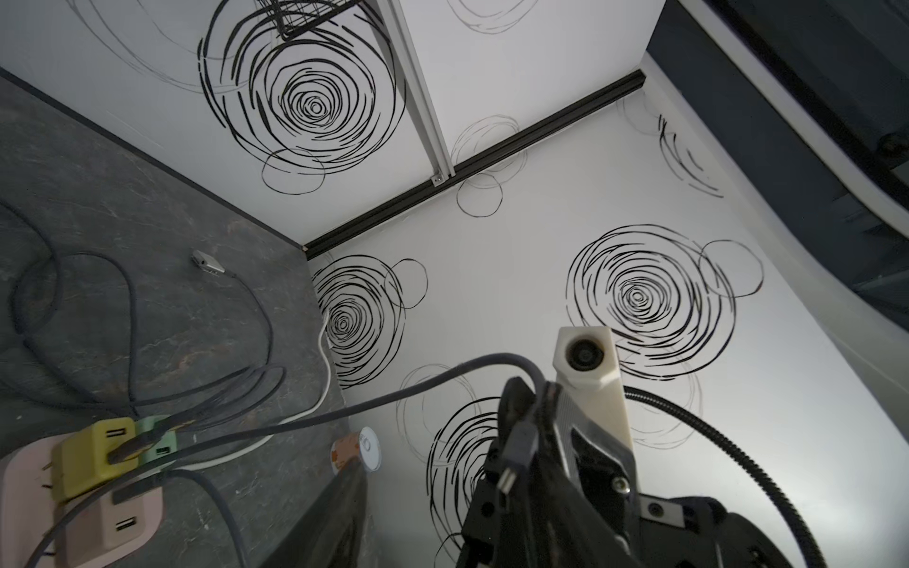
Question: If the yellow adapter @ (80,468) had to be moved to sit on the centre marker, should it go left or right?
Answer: Right.

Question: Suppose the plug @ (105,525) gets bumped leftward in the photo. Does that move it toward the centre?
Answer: No.

